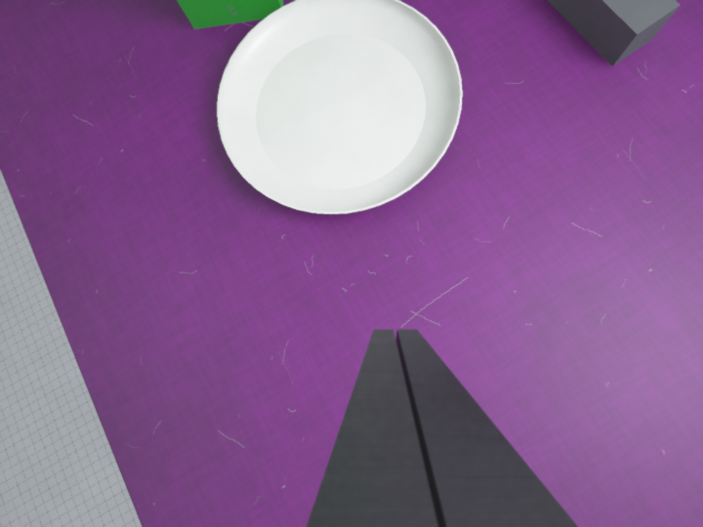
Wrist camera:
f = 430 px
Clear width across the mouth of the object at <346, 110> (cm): 13.8
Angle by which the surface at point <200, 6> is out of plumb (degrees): 0
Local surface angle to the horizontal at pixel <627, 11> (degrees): 0
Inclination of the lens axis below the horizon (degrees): 77
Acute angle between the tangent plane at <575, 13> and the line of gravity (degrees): 0
